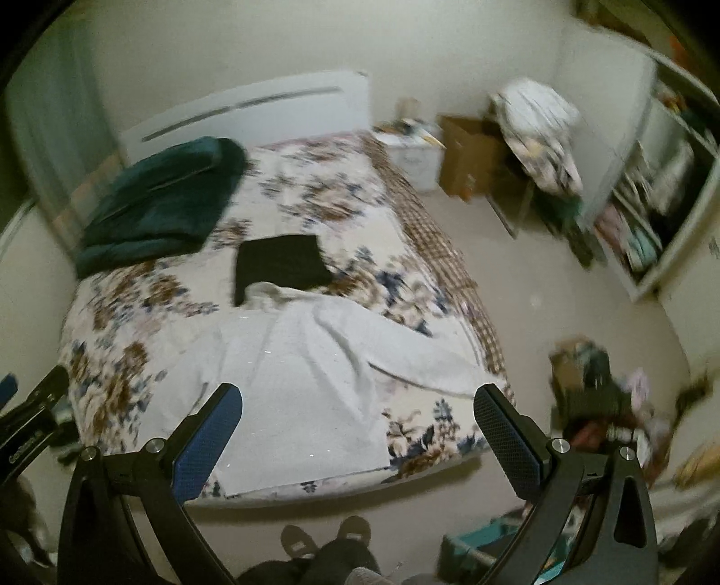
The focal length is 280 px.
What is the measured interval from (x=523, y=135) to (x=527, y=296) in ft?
3.20

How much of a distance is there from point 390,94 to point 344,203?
1.12 metres

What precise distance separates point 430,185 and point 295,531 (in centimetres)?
210.0

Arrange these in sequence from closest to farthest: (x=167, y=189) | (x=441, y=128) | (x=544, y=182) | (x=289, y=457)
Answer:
(x=289, y=457), (x=167, y=189), (x=544, y=182), (x=441, y=128)

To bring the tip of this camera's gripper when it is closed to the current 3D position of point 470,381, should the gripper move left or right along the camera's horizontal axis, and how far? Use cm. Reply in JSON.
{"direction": "right", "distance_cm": 28.1}

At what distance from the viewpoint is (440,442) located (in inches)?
22.62

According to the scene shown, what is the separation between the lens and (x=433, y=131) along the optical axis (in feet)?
5.47

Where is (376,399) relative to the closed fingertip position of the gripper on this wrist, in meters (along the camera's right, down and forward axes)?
(0.045, 0.184, 0.492)

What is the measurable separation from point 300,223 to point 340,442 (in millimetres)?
754

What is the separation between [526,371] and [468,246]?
33.54 inches

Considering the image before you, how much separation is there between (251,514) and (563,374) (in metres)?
1.48

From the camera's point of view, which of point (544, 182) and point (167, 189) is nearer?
point (167, 189)

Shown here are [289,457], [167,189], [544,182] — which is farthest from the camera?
[544,182]

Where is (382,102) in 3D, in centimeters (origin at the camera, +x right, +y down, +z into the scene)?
(17.2, -136.0, 151.5)

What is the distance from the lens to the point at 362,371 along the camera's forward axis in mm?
641

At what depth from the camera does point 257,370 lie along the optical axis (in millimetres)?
659

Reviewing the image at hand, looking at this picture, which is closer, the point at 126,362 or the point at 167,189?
the point at 126,362

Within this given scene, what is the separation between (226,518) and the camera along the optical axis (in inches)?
28.82

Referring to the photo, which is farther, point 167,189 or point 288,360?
point 167,189

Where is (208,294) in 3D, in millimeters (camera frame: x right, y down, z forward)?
(-484, -32, 816)

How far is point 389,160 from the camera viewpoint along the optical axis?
4.262 feet

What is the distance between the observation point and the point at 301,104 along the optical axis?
135.6 centimetres

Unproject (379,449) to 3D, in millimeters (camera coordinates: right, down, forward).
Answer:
(49, 323, 562)

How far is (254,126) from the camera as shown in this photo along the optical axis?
1.38 metres

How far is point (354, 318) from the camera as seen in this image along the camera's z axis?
0.72 meters

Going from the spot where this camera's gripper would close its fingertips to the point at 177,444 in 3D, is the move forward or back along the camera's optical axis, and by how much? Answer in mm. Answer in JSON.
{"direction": "back", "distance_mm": 54}

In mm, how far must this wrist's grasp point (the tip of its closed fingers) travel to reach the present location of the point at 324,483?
547
